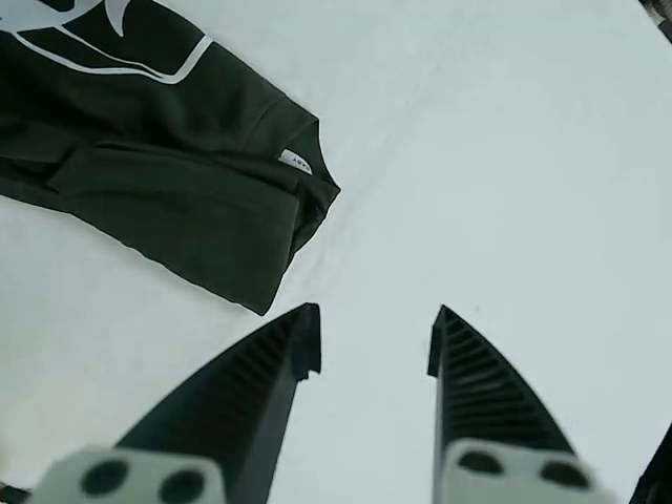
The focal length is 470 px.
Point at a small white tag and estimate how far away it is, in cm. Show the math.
Pixel: (290, 158)
Endpoints: (281, 154), (310, 167)
Apparent size = √((310 - 281)² + (167 - 154)²) = 32 px
Real size ≈ 1.8 cm
Distance from the camera = focal length · real size / apparent size = 470 · 1.8 / 32 = 26.4 cm
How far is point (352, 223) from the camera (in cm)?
29.9
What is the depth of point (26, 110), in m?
0.225
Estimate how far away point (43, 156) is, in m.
0.227
